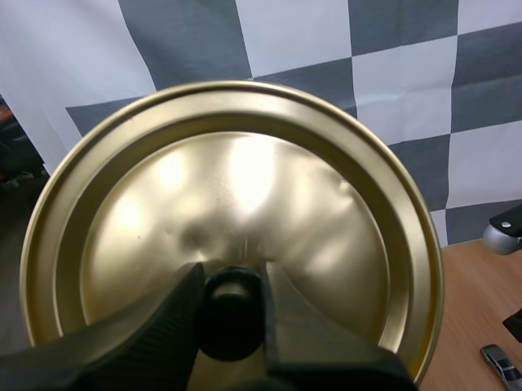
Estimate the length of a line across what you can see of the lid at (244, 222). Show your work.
True size: about 16.7 cm
Edges: (38, 202), (436, 241)
Apparent size = sqrt((436 - 38)^2 + (241 - 202)^2) = 400 px
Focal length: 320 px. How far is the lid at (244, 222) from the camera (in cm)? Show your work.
Distance = focal length * true size / apparent size = 320 * 16.7 / 400 = 13.4 cm
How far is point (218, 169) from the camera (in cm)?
14.2
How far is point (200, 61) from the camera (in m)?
0.48
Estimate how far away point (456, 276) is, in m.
0.57
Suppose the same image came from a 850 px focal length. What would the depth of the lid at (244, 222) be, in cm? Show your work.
Distance = focal length * true size / apparent size = 850 * 16.7 / 400 = 35.5 cm
